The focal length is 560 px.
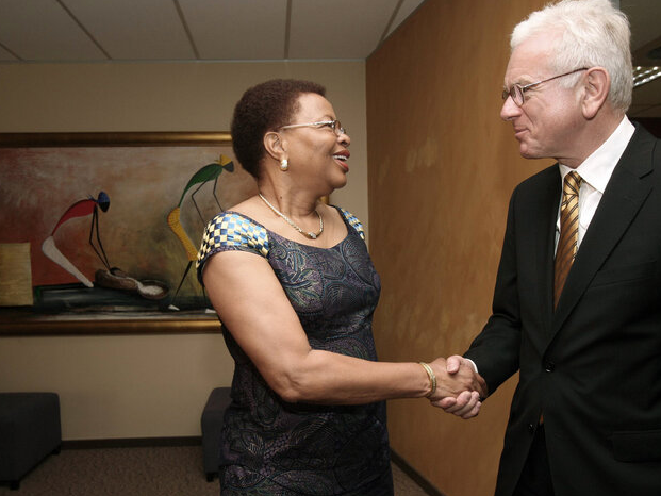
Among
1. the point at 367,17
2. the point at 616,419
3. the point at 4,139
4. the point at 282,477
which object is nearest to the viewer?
the point at 616,419

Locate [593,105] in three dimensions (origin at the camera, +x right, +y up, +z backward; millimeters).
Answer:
(591, 319, -1250)

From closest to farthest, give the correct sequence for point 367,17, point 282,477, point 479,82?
point 282,477
point 479,82
point 367,17

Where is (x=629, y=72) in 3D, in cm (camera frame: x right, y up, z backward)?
(68, 40, -126)

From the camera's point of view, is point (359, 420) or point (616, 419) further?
point (359, 420)

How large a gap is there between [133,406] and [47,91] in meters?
2.55

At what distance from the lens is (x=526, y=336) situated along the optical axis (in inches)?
54.9

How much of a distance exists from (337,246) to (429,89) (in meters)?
2.12

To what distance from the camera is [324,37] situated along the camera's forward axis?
396 centimetres

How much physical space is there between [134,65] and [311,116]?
11.4 feet

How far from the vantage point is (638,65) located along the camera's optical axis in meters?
1.74

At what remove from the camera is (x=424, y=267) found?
349 cm

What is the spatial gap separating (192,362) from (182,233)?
1027mm

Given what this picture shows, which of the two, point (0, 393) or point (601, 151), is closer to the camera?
point (601, 151)

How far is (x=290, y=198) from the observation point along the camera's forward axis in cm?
153

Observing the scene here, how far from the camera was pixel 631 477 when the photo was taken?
1095 mm

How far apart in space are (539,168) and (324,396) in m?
1.55

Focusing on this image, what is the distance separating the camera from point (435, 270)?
3.33 metres

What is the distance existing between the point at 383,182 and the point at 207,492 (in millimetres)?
2414

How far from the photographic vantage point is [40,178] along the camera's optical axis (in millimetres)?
4471

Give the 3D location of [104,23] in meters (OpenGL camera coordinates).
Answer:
(-1.44, 1.43, -3.68)

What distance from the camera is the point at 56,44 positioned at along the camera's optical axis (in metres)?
4.04
